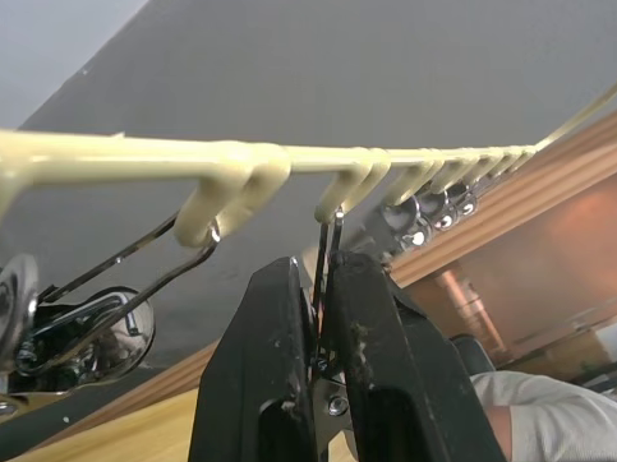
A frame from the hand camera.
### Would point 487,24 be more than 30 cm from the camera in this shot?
yep

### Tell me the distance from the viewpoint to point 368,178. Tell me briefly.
Measured from the camera, point 368,178 is 9.9 cm away.

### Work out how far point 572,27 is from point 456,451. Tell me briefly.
Taking depth into account, point 572,27 and point 456,451 are 58.9 cm apart.

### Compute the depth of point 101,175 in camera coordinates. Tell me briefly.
The camera is separated from point 101,175 by 6.3 cm.

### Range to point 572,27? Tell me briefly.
In this image, the depth of point 572,27 is roughly 53.5 cm.

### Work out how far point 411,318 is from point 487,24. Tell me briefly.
distance from point 411,318 to point 487,24 is roughly 59.4 cm

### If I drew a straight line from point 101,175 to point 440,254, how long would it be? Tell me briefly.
The segment joining point 101,175 and point 440,254 has a length of 49.8 cm.

